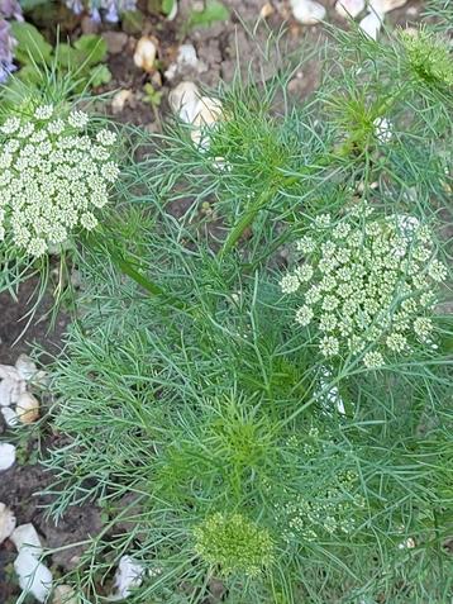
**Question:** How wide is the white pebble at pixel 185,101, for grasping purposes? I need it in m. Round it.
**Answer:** 0.02

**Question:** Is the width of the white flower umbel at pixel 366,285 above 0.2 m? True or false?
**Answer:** false

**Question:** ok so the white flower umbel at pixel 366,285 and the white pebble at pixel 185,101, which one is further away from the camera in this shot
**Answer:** white pebble

